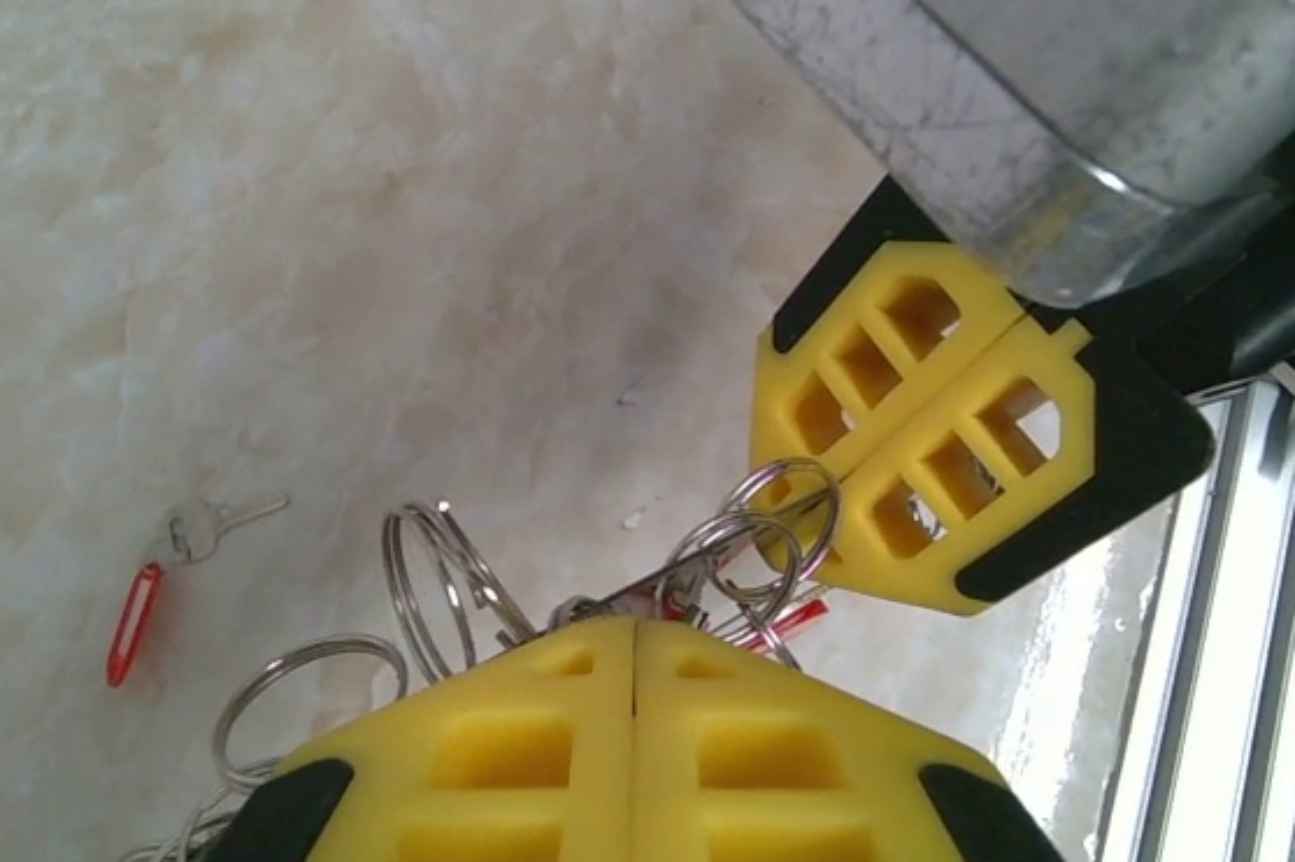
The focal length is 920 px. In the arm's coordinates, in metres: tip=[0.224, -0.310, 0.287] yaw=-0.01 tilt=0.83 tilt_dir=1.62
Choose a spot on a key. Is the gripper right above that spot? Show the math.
Key: pixel (196, 523)
Going straight down, the gripper lands at: (678, 681)
Gap right in the image ≈ -0.203 m
Gap up in the image ≈ 0.059 m
Image right, in the arm's axes = (cos(yaw), sin(yaw)) = (cos(-0.01), sin(-0.01)) = (1.000, -0.010)
Image up, in the arm's axes = (-sin(yaw), cos(yaw)) = (0.010, 1.000)
Move = gap right · image right + gap up · image up = -0.203 · (1.000, -0.010) + 0.059 · (0.010, 1.000) = (-0.202, 0.061) m
Target = tip + move = (0.224, -0.310) + (-0.202, 0.061) = (0.022, -0.249) m
Distance to move = √((-0.202)² + 0.061²) = 0.211 m
Lined up (within 0.02 m)? 0.211 ≥ 0.02, so no
